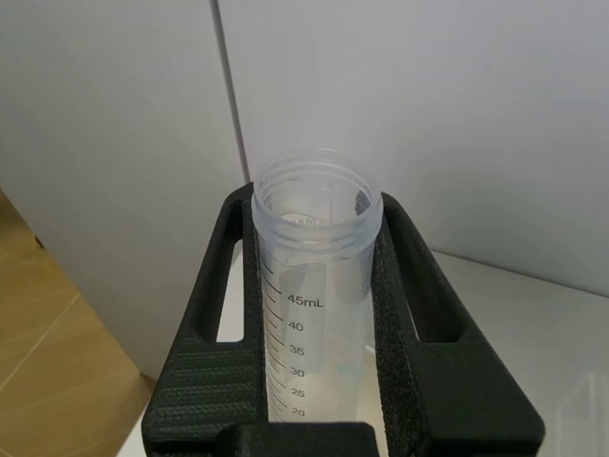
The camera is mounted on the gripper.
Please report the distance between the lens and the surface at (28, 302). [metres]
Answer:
roughly 1.28 metres
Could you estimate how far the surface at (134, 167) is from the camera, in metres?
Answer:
roughly 0.43 metres
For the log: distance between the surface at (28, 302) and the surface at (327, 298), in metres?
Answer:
roughly 1.43 metres
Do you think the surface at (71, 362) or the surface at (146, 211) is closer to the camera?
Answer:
the surface at (146, 211)
